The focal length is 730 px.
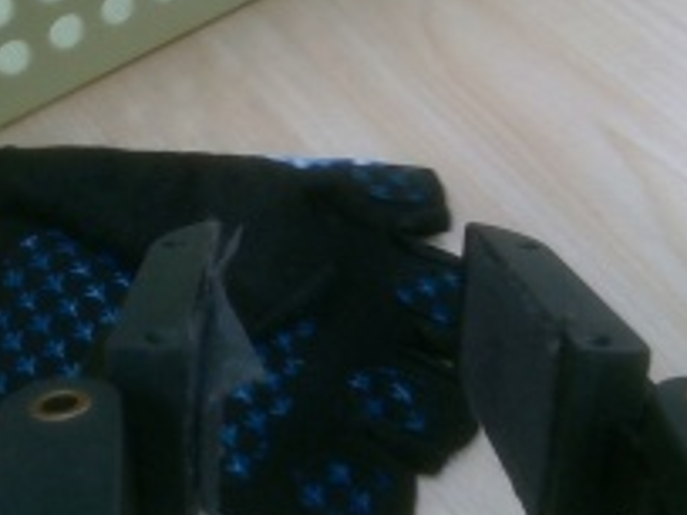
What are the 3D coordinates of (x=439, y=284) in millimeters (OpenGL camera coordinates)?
(21, -6, -166)

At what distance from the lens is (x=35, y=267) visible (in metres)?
0.155

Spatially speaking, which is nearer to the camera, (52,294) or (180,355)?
(180,355)

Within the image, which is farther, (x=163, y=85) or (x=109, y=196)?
(x=163, y=85)

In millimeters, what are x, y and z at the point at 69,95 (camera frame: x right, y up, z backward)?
(-76, 45, -194)

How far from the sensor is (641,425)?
0.244 feet

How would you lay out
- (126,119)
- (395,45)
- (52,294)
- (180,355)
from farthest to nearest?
(395,45) → (126,119) → (52,294) → (180,355)

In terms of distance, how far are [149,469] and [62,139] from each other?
136 millimetres

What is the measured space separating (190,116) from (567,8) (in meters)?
0.120

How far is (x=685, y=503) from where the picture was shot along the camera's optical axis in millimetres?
64

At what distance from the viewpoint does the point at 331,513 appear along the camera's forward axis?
141mm

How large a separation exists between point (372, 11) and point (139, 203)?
10.1 cm

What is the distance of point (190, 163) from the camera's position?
16.9 centimetres

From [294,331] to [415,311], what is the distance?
0.027 meters

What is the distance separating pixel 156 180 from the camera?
164 mm

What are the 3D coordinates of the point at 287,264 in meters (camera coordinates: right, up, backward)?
(-0.013, -0.001, -0.160)

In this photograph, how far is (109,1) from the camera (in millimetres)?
176

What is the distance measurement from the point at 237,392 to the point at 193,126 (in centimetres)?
7.9

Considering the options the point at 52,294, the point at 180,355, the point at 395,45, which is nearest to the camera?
the point at 180,355

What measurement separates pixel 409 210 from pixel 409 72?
54 millimetres

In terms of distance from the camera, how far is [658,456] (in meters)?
0.070

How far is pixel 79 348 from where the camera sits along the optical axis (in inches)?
5.85

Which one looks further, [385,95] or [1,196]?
[385,95]
